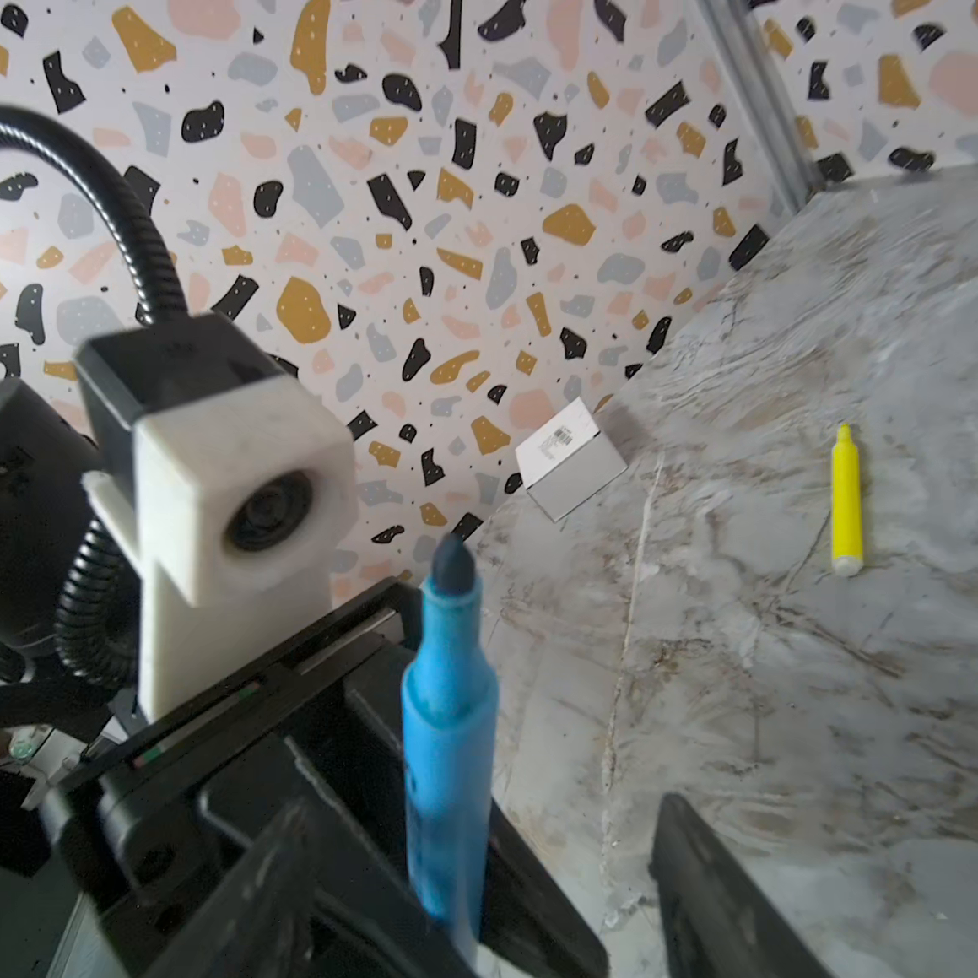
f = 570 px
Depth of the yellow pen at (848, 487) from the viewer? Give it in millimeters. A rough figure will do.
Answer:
364 millimeters.
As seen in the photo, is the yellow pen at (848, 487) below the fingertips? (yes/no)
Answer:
No.
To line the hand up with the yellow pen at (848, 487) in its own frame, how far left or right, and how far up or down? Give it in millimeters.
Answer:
Right by 230 millimeters and down by 66 millimeters.
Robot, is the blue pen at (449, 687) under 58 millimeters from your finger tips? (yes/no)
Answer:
Yes.
